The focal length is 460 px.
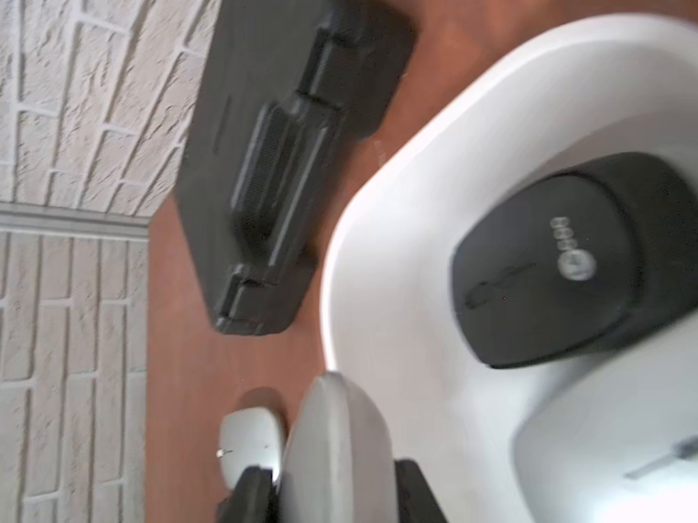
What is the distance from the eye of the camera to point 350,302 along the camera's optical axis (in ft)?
0.690

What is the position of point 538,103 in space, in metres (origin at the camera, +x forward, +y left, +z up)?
(0.150, -0.062, 0.049)

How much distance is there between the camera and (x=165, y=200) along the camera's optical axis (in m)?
0.727

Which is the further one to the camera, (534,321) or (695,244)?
(534,321)

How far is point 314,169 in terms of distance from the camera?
0.280m

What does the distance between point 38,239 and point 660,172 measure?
2.903ft

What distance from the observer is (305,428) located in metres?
0.085

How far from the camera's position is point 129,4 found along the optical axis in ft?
1.314

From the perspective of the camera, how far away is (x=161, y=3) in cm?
40.4

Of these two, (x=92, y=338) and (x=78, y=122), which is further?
(x=92, y=338)

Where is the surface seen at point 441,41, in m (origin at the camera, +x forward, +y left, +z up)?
(0.244, -0.049, 0.112)

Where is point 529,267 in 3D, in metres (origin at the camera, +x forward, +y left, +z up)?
(0.166, -0.064, -0.001)

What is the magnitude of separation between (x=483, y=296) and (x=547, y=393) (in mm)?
43

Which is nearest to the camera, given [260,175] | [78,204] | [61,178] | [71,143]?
[260,175]

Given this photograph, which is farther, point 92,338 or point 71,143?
point 92,338

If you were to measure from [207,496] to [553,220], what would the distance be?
0.482m

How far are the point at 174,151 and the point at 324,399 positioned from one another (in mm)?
638

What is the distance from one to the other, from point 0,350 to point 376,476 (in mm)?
832

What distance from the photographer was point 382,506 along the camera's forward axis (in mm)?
70

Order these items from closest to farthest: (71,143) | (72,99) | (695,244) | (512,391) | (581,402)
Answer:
(695,244)
(581,402)
(512,391)
(72,99)
(71,143)

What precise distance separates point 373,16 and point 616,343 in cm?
18.2

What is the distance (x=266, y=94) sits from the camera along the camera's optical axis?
280 mm

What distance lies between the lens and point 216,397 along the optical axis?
0.495 m
